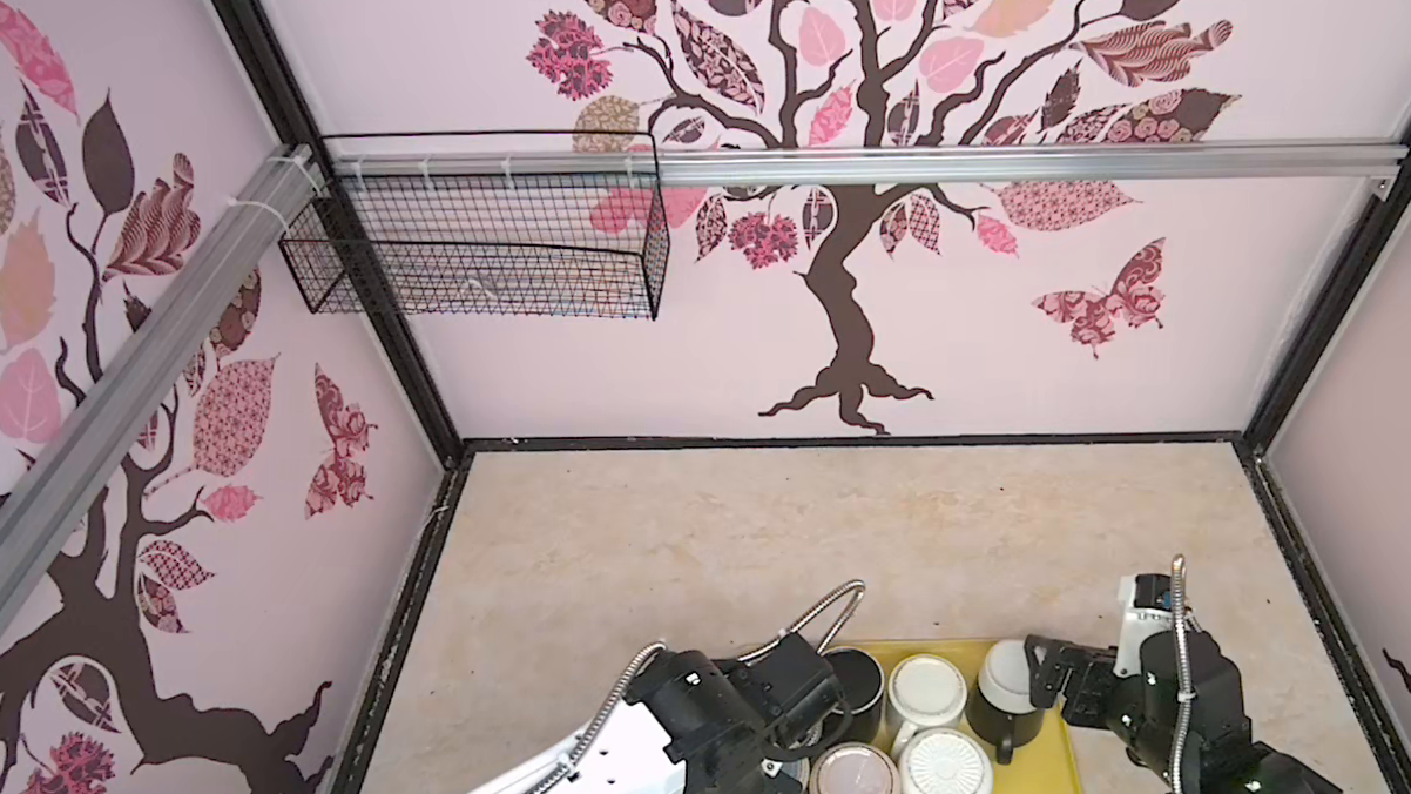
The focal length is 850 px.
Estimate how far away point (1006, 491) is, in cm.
118.5
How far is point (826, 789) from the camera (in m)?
0.78
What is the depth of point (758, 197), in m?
1.00
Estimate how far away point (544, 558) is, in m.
1.11
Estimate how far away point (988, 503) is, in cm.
117.2
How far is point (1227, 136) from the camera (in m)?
0.95
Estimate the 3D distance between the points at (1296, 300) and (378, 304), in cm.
117.8
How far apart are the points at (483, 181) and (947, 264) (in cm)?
55.5
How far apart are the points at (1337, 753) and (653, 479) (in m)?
0.90
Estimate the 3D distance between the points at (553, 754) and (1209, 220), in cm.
99.3
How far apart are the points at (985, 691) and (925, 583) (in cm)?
22.0
